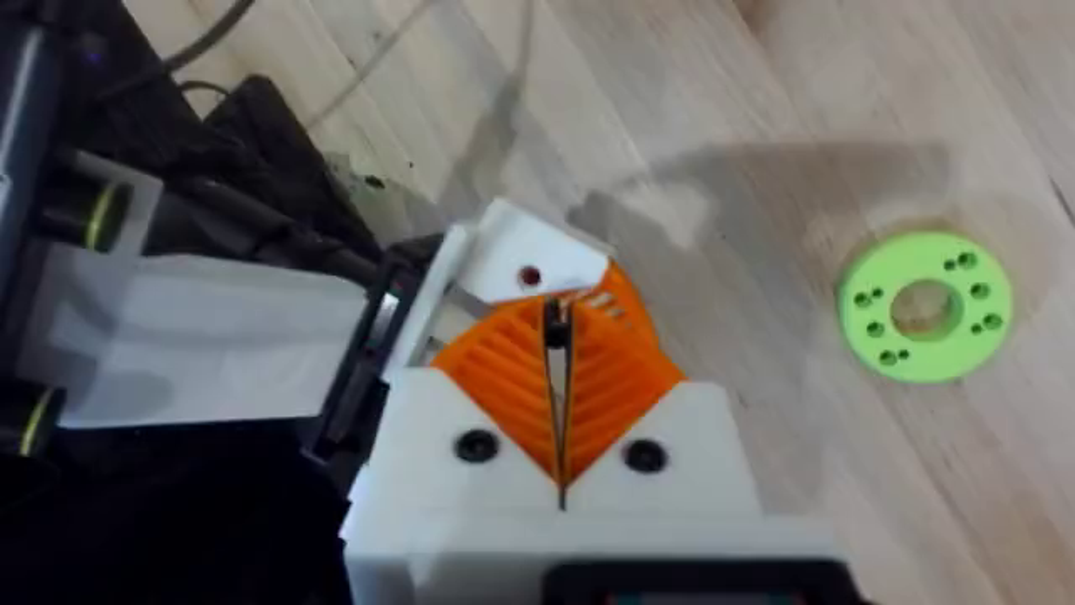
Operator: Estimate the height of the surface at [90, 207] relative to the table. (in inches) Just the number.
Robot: 11.3
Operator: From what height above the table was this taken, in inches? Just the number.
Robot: 16.2
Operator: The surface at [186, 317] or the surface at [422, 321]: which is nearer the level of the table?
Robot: surface at [422, 321]
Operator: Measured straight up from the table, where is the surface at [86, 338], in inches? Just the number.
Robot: 10.8
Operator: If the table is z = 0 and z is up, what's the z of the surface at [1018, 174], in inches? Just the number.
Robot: 0.0
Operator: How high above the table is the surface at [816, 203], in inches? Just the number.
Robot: 0.0
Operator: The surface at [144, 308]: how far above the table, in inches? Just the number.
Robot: 10.3
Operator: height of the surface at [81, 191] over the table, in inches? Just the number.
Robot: 11.3
